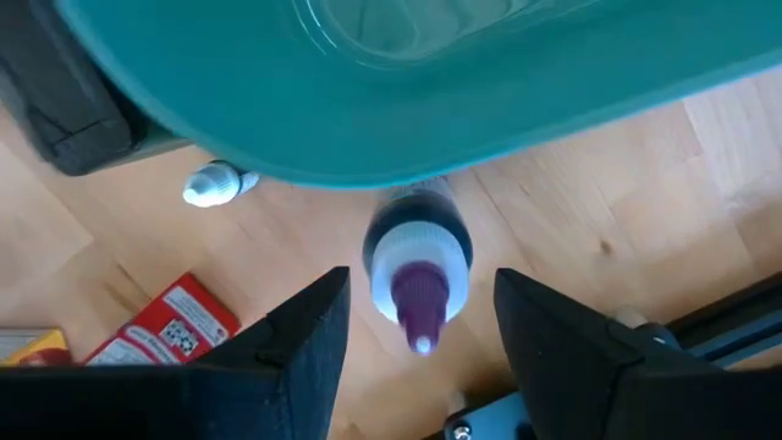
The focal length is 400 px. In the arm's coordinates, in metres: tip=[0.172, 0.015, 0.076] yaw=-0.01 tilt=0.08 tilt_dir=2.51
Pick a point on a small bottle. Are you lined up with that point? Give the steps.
Small bottle: at (417, 271)
Spot straight below the gripper: (426, 286)
Gap right in the picture: about -0.002 m
Gap up in the picture: about 0.009 m
Picture right, in the arm's axes = (cos(yaw), sin(yaw)) = (cos(-0.01), sin(-0.01)) = (1.000, -0.010)
Picture up, in the arm's axes = (-sin(yaw), cos(yaw)) = (0.010, 1.000)
Move = gap right * picture right + gap up * picture up = -0.002 * (1.000, -0.010) + 0.009 * (0.010, 1.000) = (-0.002, 0.009) m
Goal = tip + move = (0.172, 0.015) + (-0.002, 0.009) = (0.170, 0.024) m
Distance to move = sqrt((-0.002)^2 + 0.009^2) = 0.009 m
Lined up (within 0.02 m)? 0.009 < 0.02, so yes
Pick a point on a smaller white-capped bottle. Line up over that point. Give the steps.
Smaller white-capped bottle: at (219, 183)
Spot straight below the gripper: (426, 286)
Gap right in the picture: about -0.083 m
Gap up in the picture: about 0.015 m
Picture right, in the arm's axes = (cos(yaw), sin(yaw)) = (cos(-0.01), sin(-0.01)) = (1.000, -0.010)
Picture up, in the arm's axes = (-sin(yaw), cos(yaw)) = (0.010, 1.000)
Move = gap right * picture right + gap up * picture up = -0.083 * (1.000, -0.010) + 0.015 * (0.010, 1.000) = (-0.083, 0.016) m
Goal = tip + move = (0.172, 0.015) + (-0.083, 0.016) = (0.089, 0.031) m
Distance to move = sqrt((-0.083)^2 + 0.016^2) = 0.085 m
Lined up already (within 0.02 m)? 0.085 >= 0.02, so no
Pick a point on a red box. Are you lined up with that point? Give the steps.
Red box: at (165, 324)
Spot straight below the gripper: (426, 286)
Gap right in the picture: about -0.114 m
Gap up in the picture: about -0.048 m
Picture right, in the arm's axes = (cos(yaw), sin(yaw)) = (cos(-0.01), sin(-0.01)) = (1.000, -0.010)
Picture up, in the arm's axes = (-sin(yaw), cos(yaw)) = (0.010, 1.000)
Move = gap right * picture right + gap up * picture up = -0.114 * (1.000, -0.010) + (-0.048) * (0.010, 1.000) = (-0.114, -0.047) m
Goal = tip + move = (0.172, 0.015) + (-0.114, -0.047) = (0.058, -0.032) m
Distance to move = sqrt((-0.114)^2 + (-0.047)^2) = 0.123 m
Lined up (within 0.02 m)? 0.123 >= 0.02, so no
